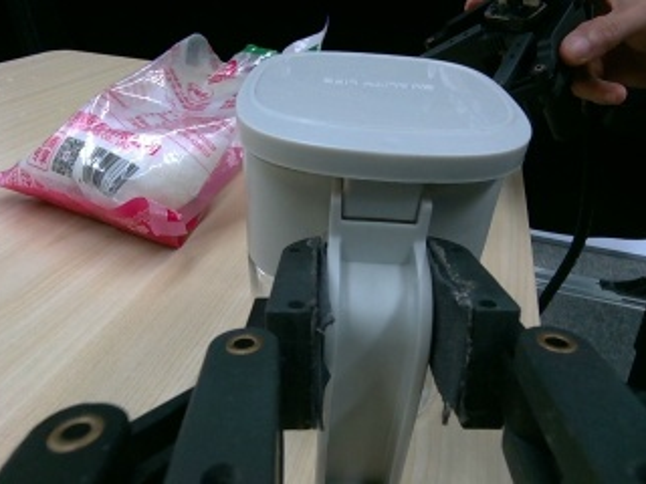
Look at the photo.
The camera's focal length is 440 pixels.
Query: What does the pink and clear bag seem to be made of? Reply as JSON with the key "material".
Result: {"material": "plastic"}
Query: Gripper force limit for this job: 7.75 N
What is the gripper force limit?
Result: The gripper force limit is 7.75 N.
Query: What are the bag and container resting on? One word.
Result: Table
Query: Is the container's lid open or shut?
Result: The container's lid is shut.
Query: In terms of depth, which comes first from the camera: the handle at 376,333 or the spot at pixel 586,47? Format: JSON
Result: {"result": "handle at 376,333"}
Query: Give me the depth of the spot at pixel 49,97. Answer in centimeters. Format: JSON
Result: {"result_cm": 43.8}
